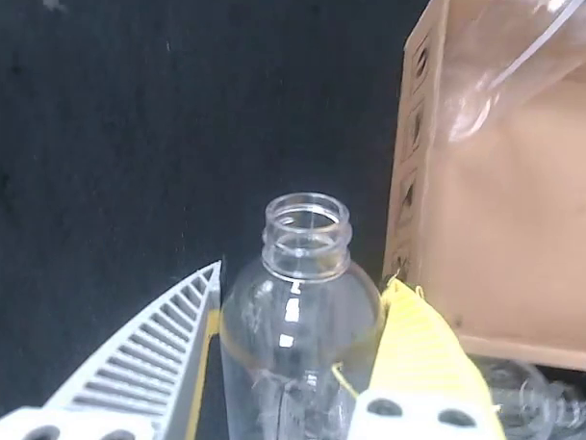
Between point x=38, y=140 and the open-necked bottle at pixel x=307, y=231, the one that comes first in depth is the open-necked bottle at pixel x=307, y=231.
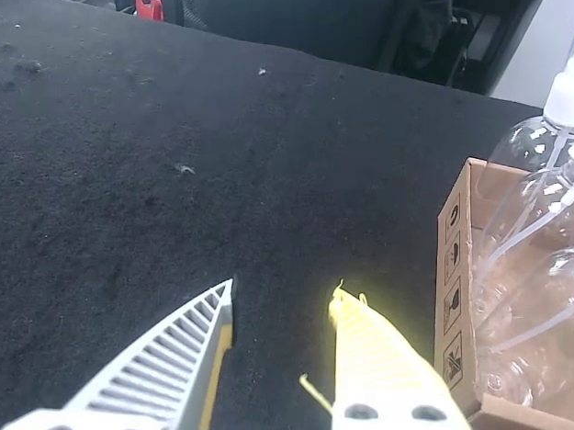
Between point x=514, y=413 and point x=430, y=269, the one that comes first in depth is point x=514, y=413.
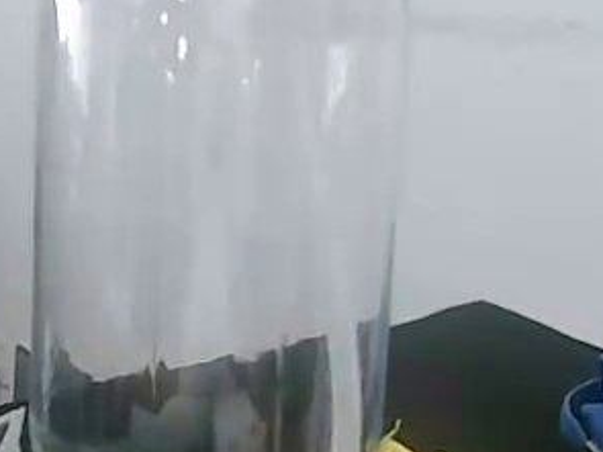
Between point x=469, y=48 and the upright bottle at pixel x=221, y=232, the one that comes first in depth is the upright bottle at pixel x=221, y=232.
